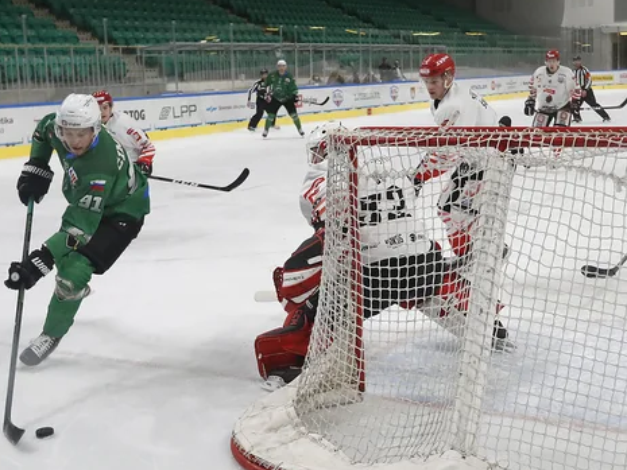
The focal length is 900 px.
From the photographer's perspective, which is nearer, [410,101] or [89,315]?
[89,315]

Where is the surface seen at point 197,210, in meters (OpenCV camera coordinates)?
(-0.86, -0.18, 6.89)

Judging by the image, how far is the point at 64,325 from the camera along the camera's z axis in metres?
3.52

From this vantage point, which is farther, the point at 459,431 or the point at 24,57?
the point at 24,57

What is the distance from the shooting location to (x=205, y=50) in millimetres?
14381

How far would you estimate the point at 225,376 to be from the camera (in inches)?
129

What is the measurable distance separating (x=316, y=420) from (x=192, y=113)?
1110 cm

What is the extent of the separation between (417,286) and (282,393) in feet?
1.74

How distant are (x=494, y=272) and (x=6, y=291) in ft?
10.2

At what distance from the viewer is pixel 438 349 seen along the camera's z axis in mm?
3242

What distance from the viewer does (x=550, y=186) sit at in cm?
279

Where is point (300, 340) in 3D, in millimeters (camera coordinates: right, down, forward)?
(-45, 360, 3098)

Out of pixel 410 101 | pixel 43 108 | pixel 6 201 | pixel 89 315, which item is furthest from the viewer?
pixel 410 101

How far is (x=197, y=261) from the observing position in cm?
518

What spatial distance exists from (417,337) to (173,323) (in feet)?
3.84

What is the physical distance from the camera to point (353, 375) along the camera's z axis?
284 cm

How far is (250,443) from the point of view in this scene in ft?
8.23

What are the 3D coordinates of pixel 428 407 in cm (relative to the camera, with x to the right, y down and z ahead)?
(35, 53, 272)

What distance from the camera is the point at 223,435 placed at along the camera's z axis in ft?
8.93

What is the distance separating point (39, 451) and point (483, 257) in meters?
1.40

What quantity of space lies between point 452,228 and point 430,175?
0.74 ft

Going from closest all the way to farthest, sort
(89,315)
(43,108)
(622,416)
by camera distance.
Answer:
(622,416), (89,315), (43,108)

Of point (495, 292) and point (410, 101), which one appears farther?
point (410, 101)
